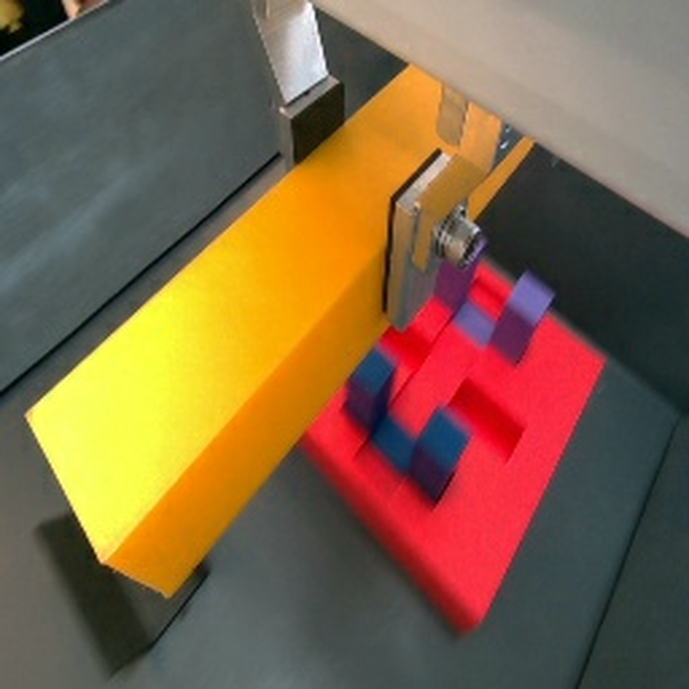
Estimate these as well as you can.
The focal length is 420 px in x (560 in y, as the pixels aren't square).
- Quick check: how far is the surface at (122, 577) from the surface at (496, 475)?
- 33.2 centimeters
- dist the surface at (649, 227) to the surface at (491, 577)?
- 26.8 centimeters
- distance camera the surface at (388, 585)
- 37.0 centimeters
